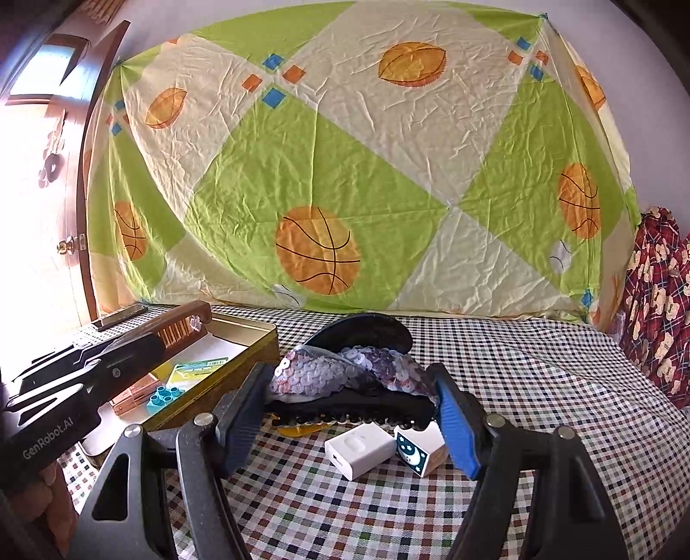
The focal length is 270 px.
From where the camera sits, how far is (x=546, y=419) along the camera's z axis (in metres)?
0.20

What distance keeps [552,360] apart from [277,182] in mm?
543

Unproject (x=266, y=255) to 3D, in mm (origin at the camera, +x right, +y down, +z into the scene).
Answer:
(-151, -76, 472)

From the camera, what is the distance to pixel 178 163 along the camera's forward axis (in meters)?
0.43

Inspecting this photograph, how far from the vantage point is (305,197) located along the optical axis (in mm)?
433

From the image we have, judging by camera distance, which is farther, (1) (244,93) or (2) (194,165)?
(2) (194,165)

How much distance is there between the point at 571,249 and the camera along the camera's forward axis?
38.5cm

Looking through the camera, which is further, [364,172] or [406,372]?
[364,172]

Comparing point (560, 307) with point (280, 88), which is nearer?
point (280, 88)

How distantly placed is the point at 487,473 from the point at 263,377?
0.286 ft

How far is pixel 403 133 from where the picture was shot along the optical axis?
0.38 metres

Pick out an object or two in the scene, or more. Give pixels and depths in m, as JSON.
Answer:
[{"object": "moon-print cube", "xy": [416, 450], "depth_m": 0.168}, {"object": "white charger", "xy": [360, 448], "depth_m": 0.179}, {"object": "blue brick", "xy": [164, 396], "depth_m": 0.184}]

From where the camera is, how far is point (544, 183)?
0.37m

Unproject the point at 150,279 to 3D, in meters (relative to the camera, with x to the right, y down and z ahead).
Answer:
(-0.486, -0.041, 0.520)

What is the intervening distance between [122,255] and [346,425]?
70.6cm

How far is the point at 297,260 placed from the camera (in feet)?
1.52

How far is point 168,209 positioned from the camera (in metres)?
0.49

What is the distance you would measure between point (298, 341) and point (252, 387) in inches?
12.62
